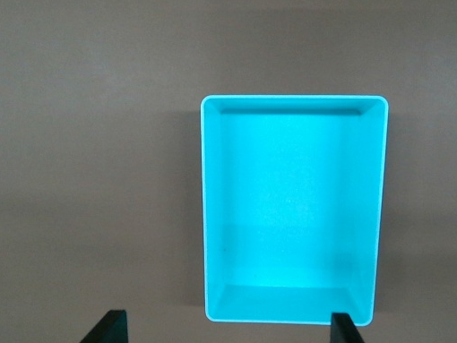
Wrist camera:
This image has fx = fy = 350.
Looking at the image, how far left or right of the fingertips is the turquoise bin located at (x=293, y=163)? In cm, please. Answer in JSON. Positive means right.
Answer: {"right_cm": 7.6}
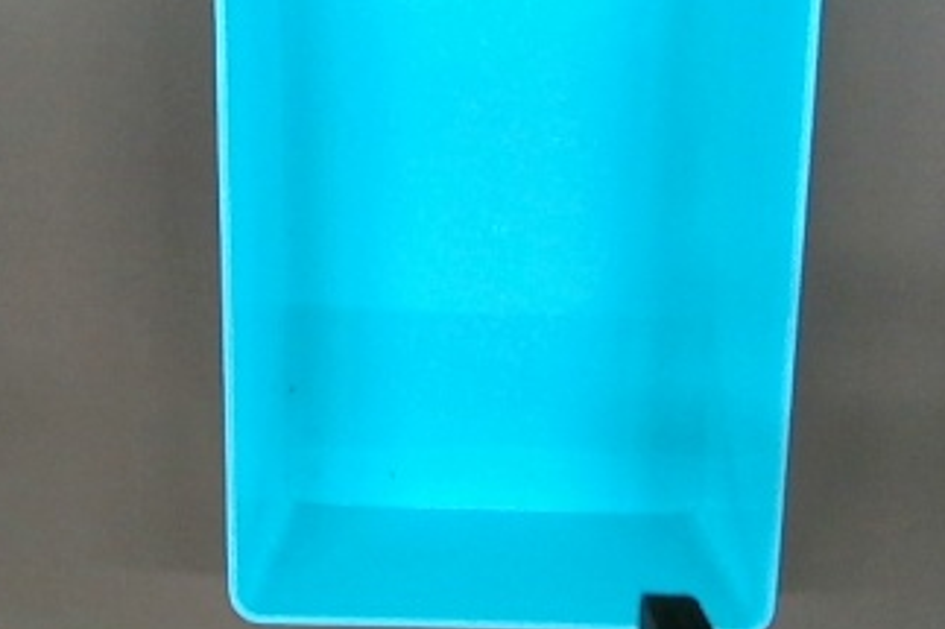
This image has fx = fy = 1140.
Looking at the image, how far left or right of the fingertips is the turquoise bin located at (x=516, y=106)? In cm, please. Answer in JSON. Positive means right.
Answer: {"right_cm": 7.6}
